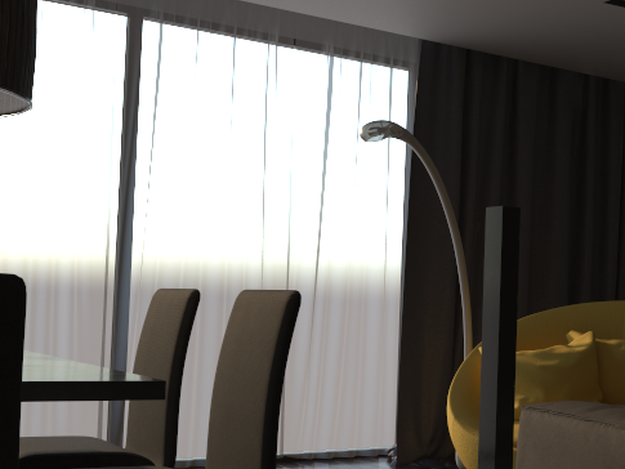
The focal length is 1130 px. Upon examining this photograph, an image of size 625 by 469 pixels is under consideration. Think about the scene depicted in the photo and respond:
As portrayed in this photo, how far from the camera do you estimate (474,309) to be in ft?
23.1

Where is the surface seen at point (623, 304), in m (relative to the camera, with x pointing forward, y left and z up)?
(5.77, -1.61, -0.37)

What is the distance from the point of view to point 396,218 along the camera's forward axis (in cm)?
710

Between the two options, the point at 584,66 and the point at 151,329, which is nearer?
the point at 151,329

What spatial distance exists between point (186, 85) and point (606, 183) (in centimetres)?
299

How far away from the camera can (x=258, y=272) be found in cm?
653

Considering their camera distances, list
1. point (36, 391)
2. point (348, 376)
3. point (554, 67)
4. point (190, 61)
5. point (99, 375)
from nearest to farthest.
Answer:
point (36, 391) → point (99, 375) → point (190, 61) → point (348, 376) → point (554, 67)

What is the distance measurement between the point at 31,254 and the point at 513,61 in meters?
3.25

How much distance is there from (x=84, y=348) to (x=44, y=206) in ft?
2.49

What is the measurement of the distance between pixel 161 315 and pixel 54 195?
252 cm

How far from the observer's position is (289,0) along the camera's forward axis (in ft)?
19.5

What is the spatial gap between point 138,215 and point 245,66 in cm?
109

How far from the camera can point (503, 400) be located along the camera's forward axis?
3.59m

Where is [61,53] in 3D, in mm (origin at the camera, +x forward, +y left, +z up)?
(5999, 1276, 927)

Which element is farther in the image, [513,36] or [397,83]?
[397,83]

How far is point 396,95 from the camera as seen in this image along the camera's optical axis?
7.16m

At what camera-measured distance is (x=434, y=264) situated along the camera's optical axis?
680cm

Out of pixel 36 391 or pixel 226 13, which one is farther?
pixel 226 13

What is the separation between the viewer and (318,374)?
675 cm

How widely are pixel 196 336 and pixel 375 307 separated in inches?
47.5

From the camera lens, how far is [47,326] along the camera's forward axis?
19.4 feet

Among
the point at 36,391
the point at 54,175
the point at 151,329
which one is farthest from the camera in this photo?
the point at 54,175

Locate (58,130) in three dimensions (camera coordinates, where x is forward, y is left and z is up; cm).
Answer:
(599, 129, 53)
